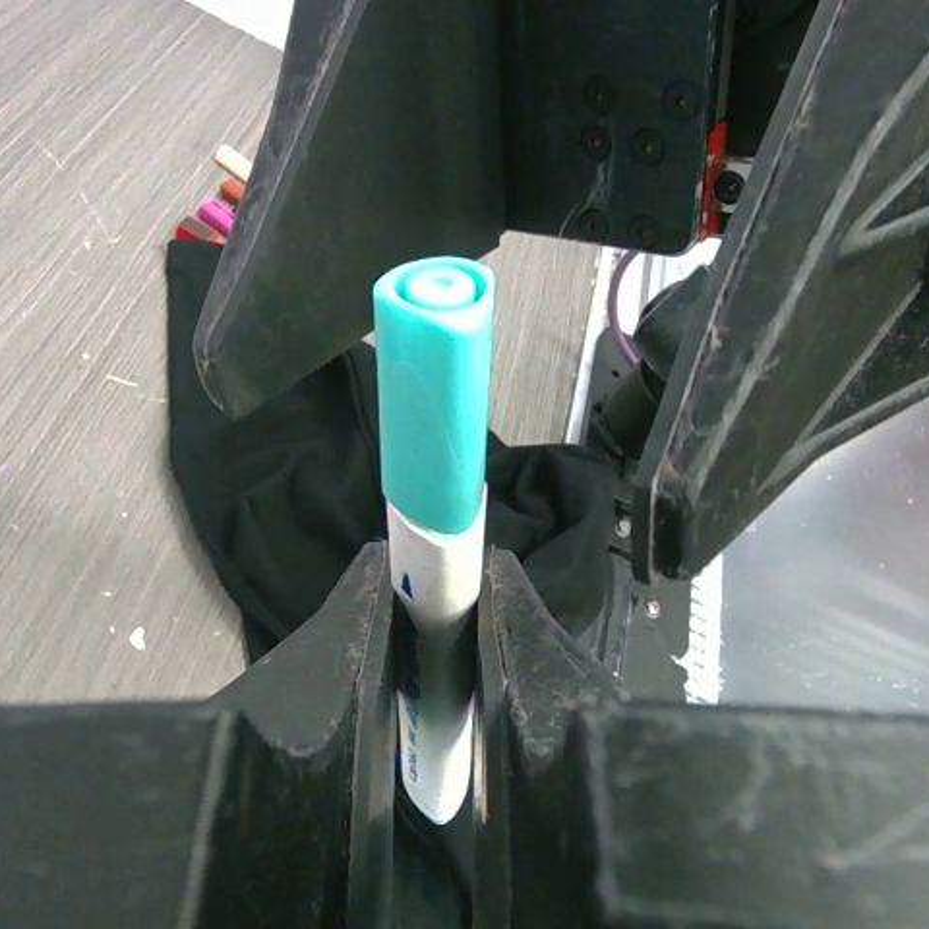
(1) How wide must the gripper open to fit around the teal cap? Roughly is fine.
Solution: 1 centimetre
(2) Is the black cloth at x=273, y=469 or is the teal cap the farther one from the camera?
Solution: The black cloth
